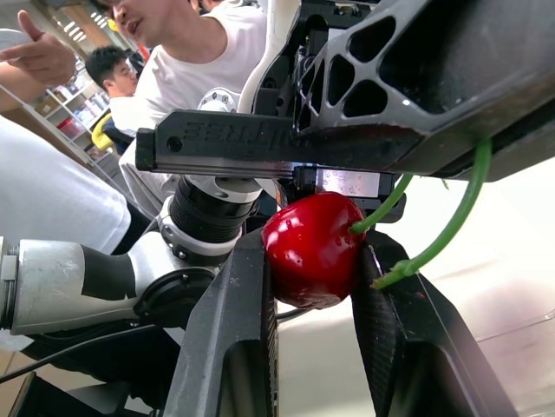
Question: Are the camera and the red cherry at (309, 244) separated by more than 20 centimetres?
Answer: no

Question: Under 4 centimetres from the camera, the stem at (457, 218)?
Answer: no

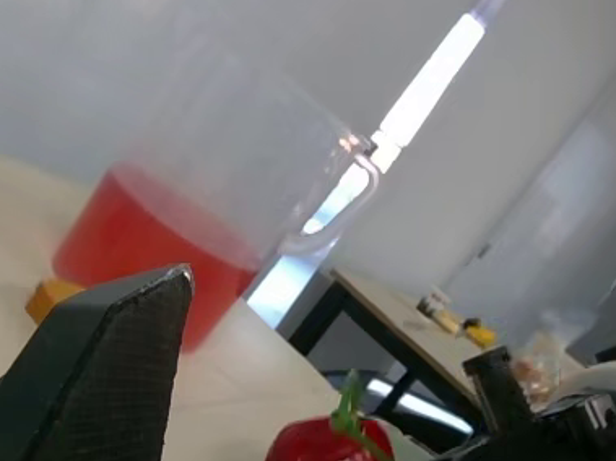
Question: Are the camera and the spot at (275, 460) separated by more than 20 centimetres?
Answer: no

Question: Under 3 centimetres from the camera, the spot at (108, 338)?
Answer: no

